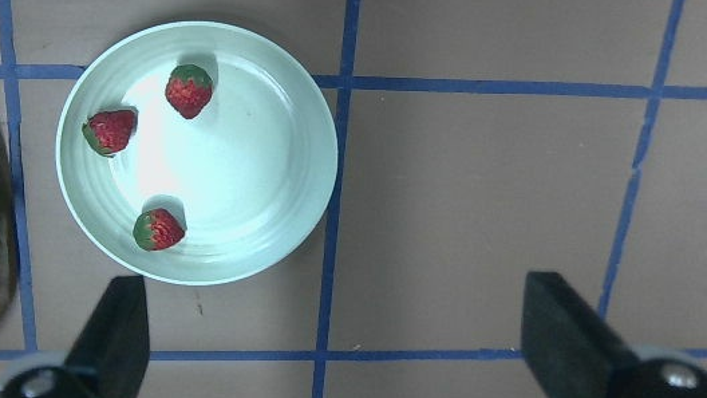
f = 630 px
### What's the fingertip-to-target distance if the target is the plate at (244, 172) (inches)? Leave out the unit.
12.3

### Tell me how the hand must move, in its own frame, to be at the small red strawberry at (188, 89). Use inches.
left: 3.3 / up: 0.6 / forward: 10.4

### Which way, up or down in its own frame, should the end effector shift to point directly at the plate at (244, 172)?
down

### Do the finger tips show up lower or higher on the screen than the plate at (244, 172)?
lower

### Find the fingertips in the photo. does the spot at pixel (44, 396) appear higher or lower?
lower

